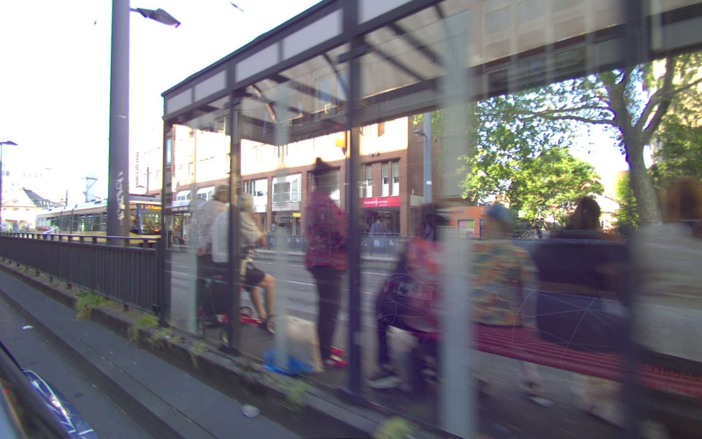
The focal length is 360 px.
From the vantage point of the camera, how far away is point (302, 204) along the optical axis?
2.78 m

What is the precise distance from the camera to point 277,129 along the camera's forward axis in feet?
8.92

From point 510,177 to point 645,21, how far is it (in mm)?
16190

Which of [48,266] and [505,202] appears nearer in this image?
[505,202]

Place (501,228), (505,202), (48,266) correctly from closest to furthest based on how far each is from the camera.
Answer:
(505,202), (501,228), (48,266)

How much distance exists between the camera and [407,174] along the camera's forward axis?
2508cm

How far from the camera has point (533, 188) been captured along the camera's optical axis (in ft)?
88.9

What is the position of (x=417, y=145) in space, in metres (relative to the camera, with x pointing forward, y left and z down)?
(26.40, -5.22, -5.13)

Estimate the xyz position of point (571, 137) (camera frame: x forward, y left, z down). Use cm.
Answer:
(1983, -1228, -426)

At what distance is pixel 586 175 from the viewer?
126 feet

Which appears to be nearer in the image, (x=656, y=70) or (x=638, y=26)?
(x=656, y=70)

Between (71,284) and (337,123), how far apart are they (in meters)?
6.51

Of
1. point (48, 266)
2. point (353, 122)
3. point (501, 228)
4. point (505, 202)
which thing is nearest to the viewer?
point (505, 202)

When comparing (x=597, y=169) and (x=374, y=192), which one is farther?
(x=597, y=169)

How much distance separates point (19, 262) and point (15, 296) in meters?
3.85

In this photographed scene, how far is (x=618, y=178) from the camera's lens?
179ft

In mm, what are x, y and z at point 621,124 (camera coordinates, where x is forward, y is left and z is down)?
(15487, -11718, -3853)

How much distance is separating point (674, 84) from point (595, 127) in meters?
23.3

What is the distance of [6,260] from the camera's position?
1133 centimetres

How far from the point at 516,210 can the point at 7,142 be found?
19.3 meters

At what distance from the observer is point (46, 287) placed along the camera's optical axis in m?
6.96

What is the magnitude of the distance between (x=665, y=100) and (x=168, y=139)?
4.19m

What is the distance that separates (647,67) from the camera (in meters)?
1.33
